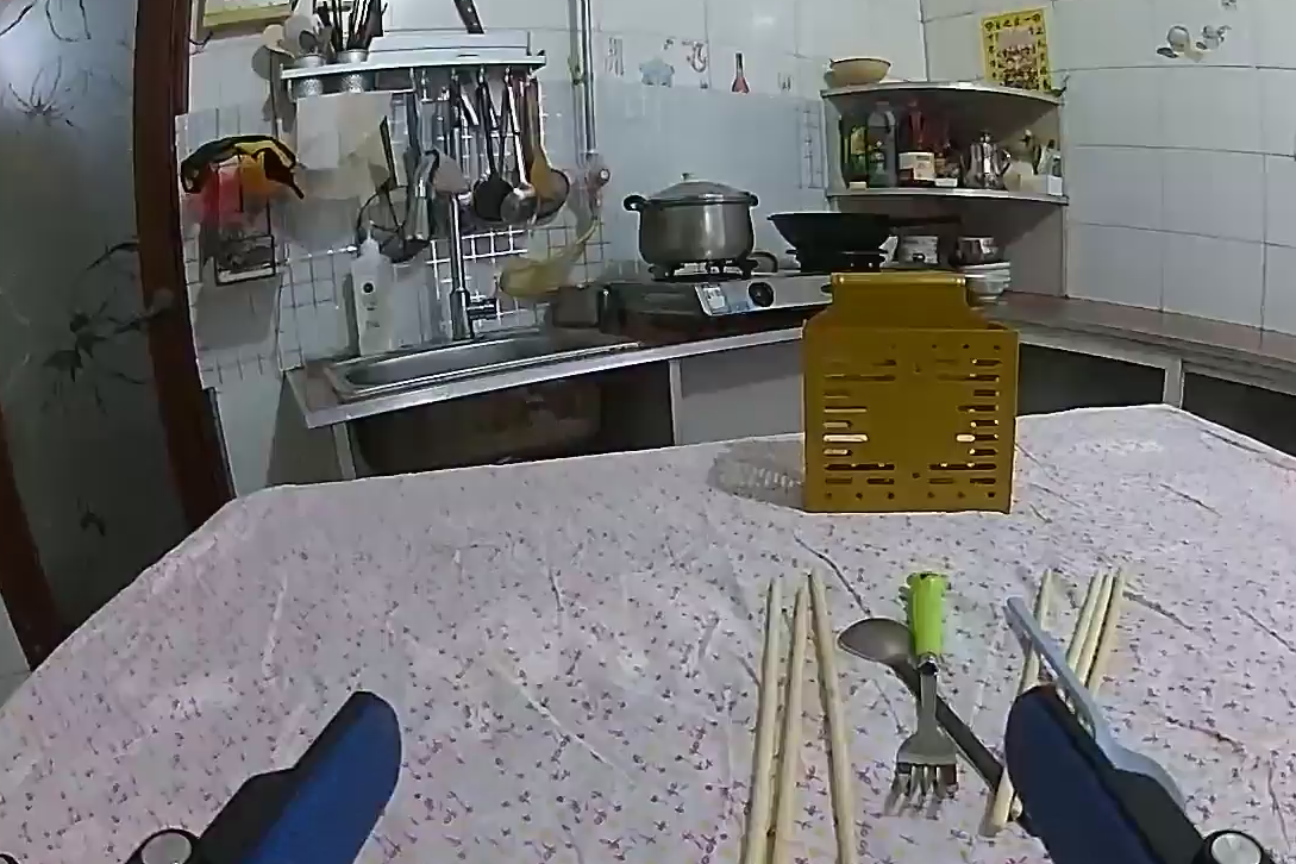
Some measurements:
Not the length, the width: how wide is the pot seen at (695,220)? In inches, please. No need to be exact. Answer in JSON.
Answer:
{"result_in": 9}
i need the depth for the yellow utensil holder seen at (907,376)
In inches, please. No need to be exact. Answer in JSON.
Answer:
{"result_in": 19}
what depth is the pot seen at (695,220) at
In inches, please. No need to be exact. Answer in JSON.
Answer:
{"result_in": 56}
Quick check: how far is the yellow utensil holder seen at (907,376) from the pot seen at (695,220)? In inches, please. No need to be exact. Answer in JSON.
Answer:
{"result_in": 42}
